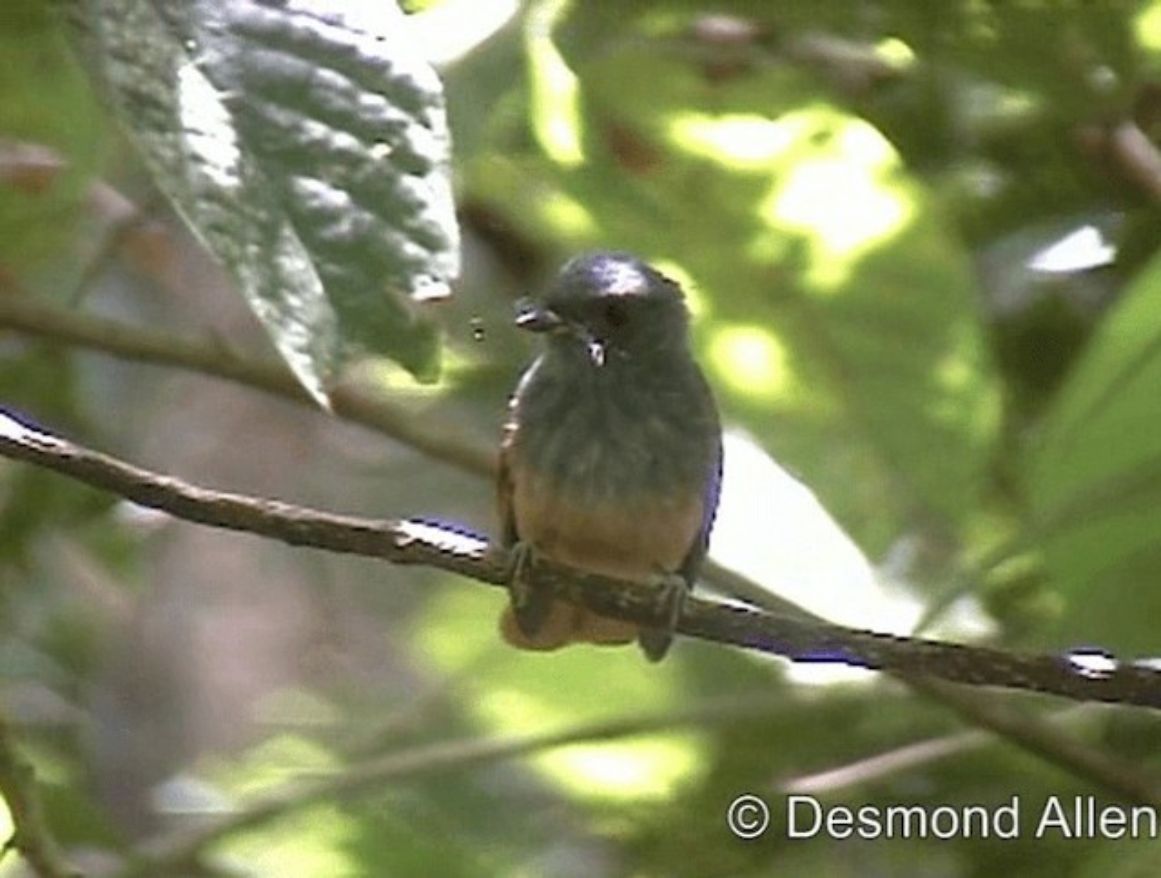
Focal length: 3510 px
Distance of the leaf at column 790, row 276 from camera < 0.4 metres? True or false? False.
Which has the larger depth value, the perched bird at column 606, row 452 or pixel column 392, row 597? That's pixel column 392, row 597.
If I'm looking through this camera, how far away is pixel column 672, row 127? Depth: 0.960 metres.
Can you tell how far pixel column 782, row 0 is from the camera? It's 0.905 metres away.
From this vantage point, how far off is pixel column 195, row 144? About 0.597 metres.
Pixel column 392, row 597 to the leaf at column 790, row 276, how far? Roughly 0.327 metres in a straight line.
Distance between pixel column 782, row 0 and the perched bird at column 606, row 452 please 0.128 metres
